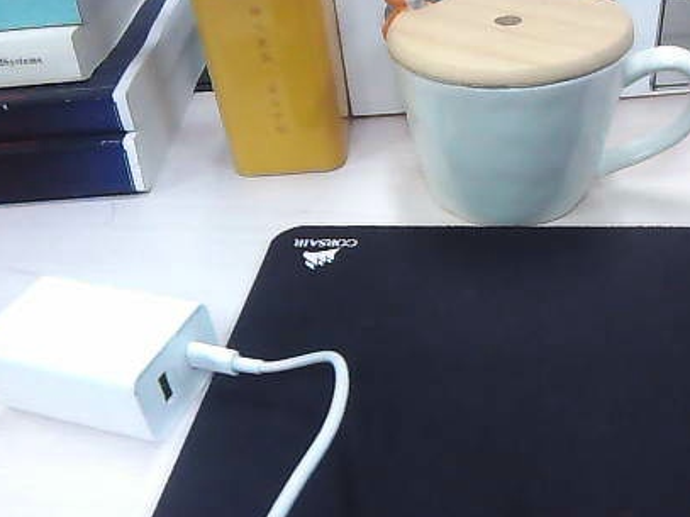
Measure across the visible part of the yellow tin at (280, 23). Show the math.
Physical size ~ 6.1 cm
Edge pixels: (201, 35), (330, 17)
Size in pixels = sqrt((330 - 201)**2 + (35 - 17)**2) = 130 px
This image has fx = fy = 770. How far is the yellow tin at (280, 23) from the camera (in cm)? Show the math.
Depth = focal length * physical size / size in pixels = 770 * 6.1 / 130 = 36.1 cm
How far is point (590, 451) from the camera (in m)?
0.249
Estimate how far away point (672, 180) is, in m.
0.379
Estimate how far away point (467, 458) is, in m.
0.249
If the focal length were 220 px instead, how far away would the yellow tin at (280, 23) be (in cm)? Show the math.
Depth = focal length * physical size / size in pixels = 220 * 6.1 / 130 = 10.3 cm
